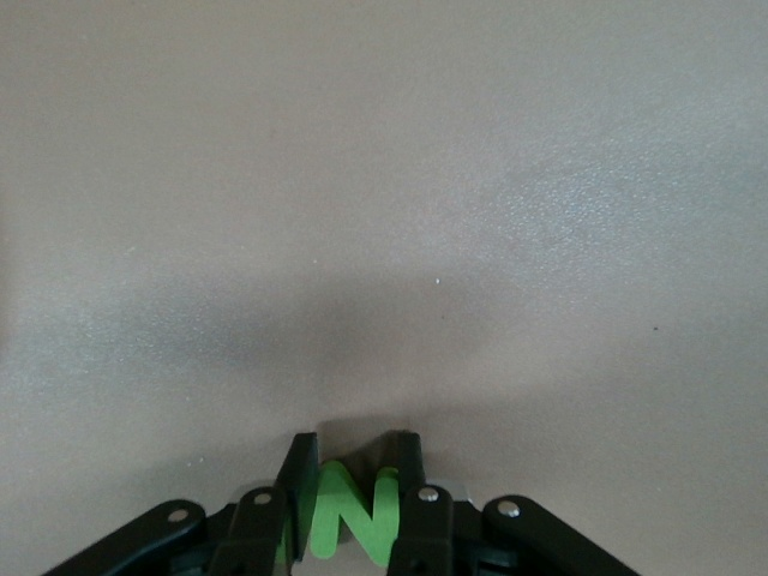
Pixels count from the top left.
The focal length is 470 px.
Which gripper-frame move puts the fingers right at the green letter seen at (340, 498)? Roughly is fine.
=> 5 mm to the left, then 8 mm down, then 12 mm back
